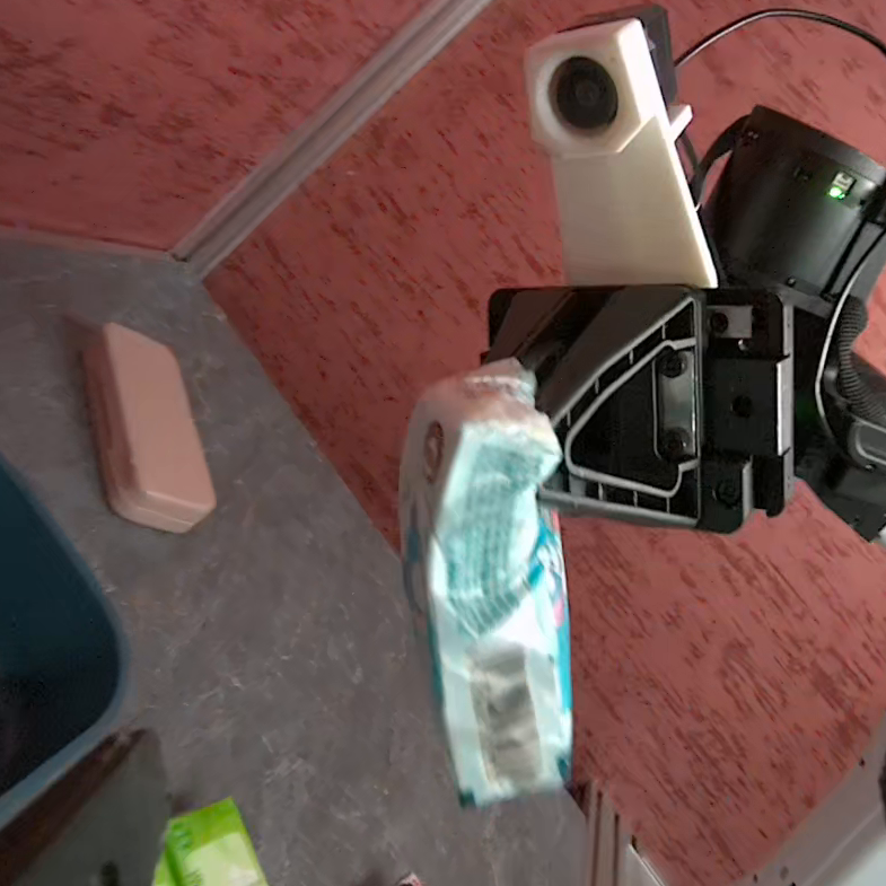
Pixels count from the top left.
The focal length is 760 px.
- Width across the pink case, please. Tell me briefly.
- My estimate is 6.8 centimeters.
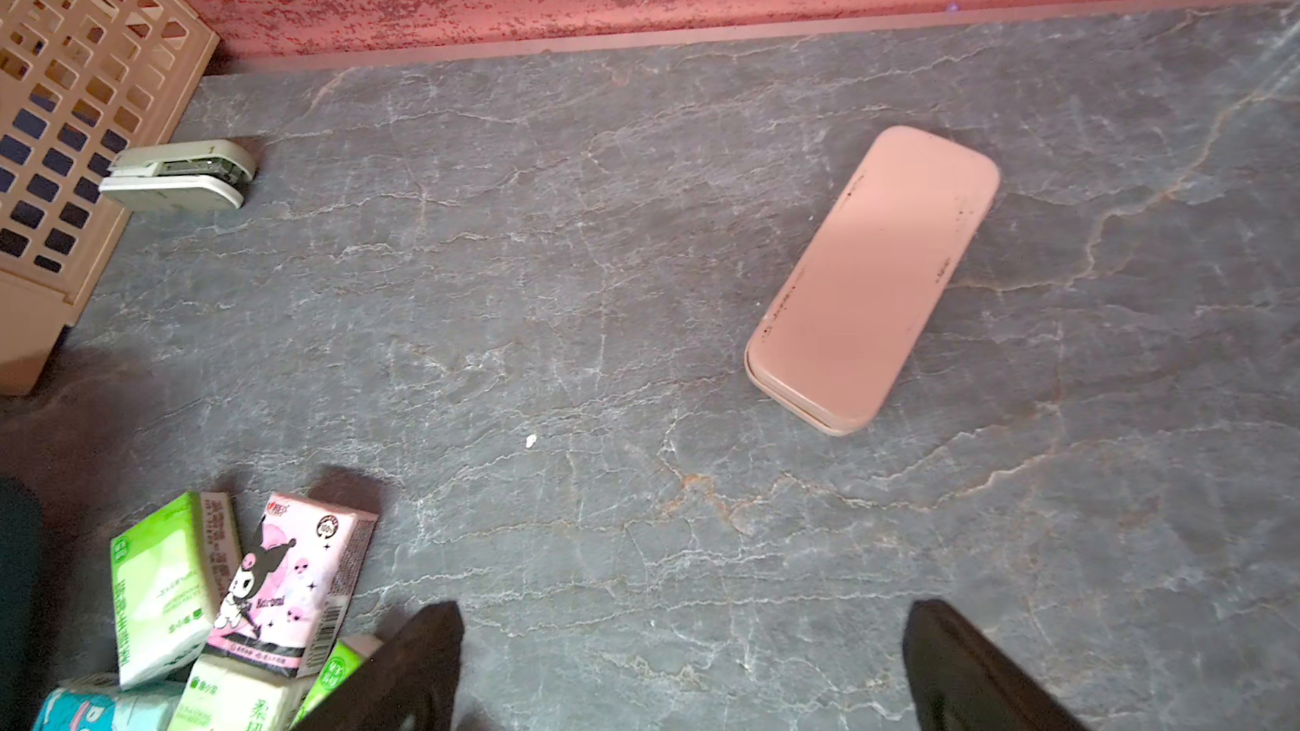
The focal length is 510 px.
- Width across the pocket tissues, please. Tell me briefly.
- My estimate is 5.6 centimeters.
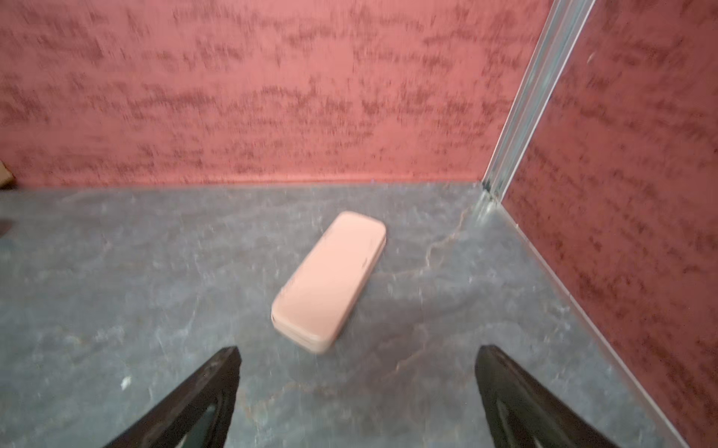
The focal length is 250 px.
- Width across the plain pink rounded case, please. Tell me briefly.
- My estimate is 7.2 centimeters.
